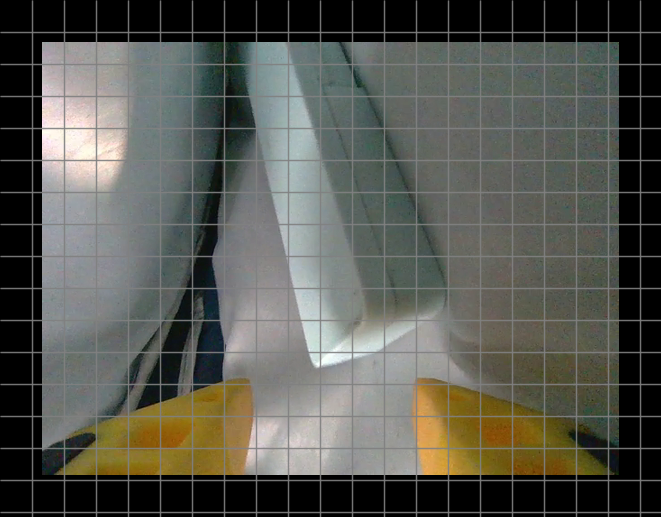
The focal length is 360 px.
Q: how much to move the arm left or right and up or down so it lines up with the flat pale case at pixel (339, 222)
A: Right by 0.2 cm and up by 4.2 cm.
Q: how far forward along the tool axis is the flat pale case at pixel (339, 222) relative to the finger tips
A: 1.6 cm.
